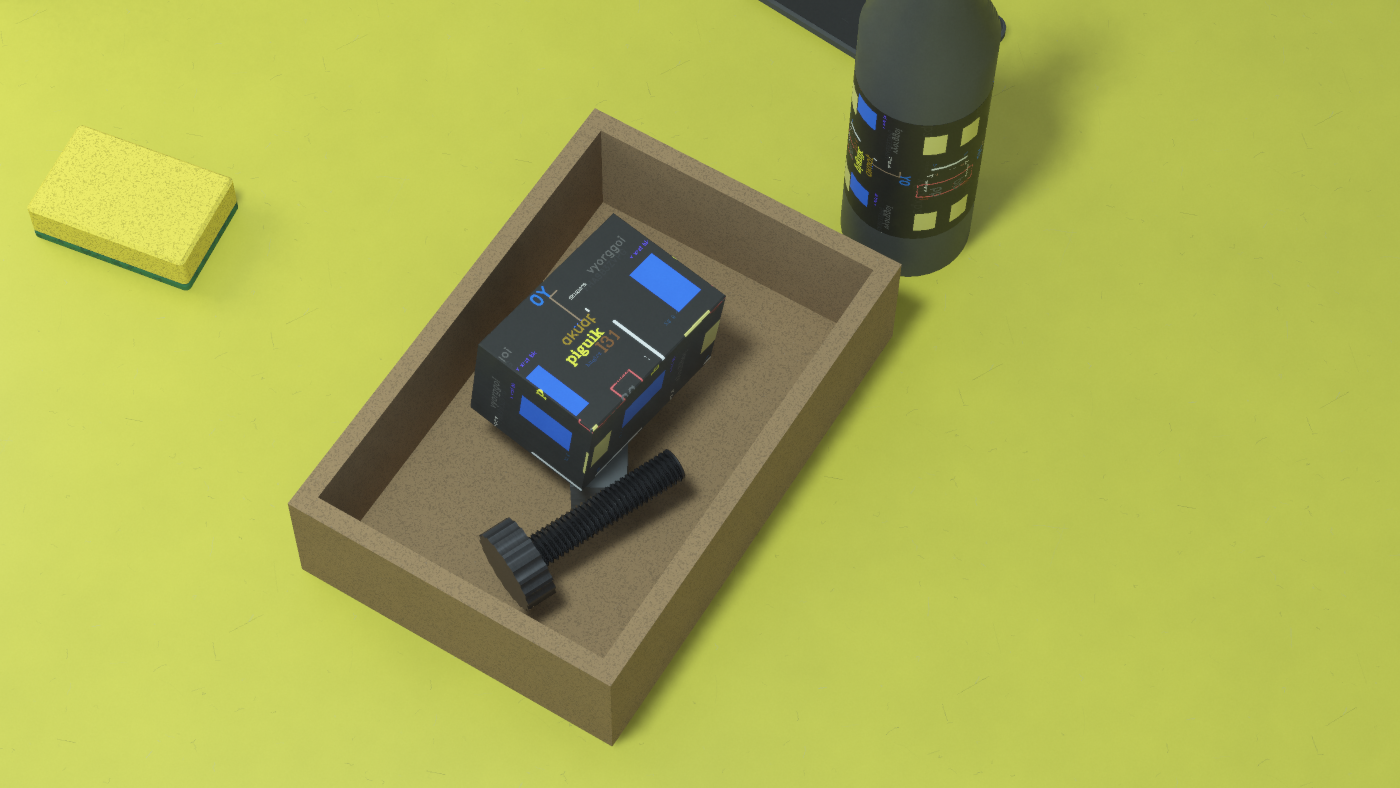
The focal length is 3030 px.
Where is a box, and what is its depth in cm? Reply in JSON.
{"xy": [596, 351], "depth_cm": 160.5}
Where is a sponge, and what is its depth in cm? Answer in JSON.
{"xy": [133, 207], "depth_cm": 173.6}
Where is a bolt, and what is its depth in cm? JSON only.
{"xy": [571, 529], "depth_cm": 161.9}
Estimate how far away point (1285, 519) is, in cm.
167.6
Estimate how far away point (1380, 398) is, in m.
1.717
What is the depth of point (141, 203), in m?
1.738
